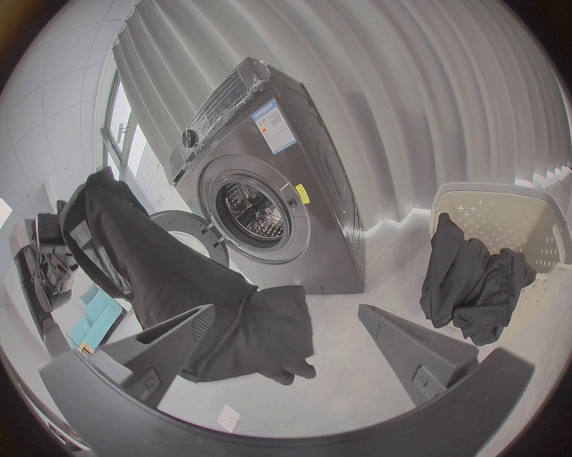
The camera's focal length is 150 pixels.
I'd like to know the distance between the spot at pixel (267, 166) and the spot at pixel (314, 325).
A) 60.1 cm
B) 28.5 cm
A

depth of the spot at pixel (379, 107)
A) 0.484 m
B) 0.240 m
A

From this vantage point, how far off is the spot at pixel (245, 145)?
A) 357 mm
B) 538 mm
A

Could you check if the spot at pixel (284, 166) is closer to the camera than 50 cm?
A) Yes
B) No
A

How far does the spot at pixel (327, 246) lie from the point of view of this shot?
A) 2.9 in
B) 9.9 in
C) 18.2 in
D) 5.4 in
C

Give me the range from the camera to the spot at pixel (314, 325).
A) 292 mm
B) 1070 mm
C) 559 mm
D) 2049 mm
C

